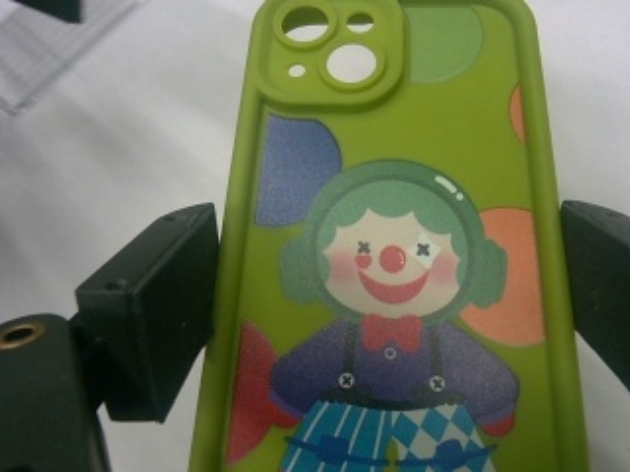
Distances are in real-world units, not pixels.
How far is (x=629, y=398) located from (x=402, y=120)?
9.7 centimetres

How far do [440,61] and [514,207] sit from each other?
0.04m

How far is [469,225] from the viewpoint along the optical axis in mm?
83

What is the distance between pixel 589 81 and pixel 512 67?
0.280 feet

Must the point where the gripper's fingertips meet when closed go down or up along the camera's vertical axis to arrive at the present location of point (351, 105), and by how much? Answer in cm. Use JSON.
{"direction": "up", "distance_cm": 3.7}

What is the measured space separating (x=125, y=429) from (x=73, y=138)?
6.20 inches

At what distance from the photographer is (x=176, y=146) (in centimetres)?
20.9

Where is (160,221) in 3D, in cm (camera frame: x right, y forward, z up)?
(-3.2, 9.2, 0.3)

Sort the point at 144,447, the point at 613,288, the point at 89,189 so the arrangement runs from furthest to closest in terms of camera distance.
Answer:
1. the point at 89,189
2. the point at 144,447
3. the point at 613,288

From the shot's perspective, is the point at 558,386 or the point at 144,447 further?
the point at 144,447

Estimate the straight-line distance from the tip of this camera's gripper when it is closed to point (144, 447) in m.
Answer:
0.11

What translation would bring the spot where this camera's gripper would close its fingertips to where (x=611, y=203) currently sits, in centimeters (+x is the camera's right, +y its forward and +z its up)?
(7.6, 1.8, 1.9)

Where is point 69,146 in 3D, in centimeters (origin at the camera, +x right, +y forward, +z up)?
(-12.8, 23.7, 4.7)

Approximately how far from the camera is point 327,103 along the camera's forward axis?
94mm

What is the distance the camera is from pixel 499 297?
3.12 inches

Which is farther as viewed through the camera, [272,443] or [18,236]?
[18,236]

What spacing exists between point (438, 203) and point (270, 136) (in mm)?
40

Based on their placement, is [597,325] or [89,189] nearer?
[597,325]

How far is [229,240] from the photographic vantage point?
9.3 centimetres

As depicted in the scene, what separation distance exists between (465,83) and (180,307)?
75mm

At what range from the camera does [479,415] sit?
75 millimetres

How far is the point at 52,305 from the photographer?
19.4 centimetres

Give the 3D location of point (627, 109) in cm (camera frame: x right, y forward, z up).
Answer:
(11.0, 14.0, 4.5)

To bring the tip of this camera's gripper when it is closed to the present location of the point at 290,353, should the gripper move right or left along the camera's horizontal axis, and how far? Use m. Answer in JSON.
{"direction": "left", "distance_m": 0.024}

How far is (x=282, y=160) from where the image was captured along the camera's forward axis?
3.78 inches

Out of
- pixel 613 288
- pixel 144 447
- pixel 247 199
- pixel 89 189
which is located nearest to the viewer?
pixel 613 288

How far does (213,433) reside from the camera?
8.4cm
